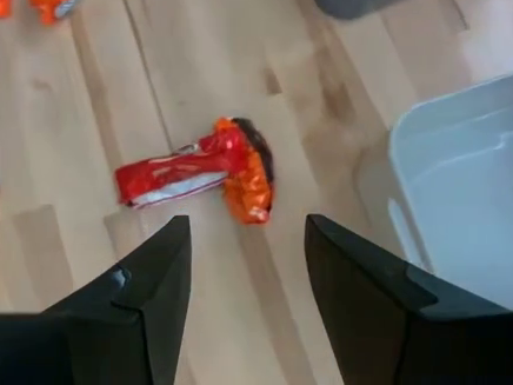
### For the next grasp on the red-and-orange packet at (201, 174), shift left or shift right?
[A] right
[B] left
[B]

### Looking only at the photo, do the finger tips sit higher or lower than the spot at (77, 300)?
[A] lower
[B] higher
[B]

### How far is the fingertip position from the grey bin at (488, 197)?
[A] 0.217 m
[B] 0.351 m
[A]

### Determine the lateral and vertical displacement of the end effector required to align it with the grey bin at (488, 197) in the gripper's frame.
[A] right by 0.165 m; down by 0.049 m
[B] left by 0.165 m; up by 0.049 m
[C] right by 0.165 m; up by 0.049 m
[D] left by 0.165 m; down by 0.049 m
[A]

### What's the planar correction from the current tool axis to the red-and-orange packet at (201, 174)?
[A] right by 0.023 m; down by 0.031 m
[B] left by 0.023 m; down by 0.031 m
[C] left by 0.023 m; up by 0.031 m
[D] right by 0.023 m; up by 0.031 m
[B]

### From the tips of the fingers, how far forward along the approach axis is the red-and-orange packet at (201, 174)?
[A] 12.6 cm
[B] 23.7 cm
[A]

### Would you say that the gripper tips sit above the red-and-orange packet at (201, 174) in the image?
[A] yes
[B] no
[B]

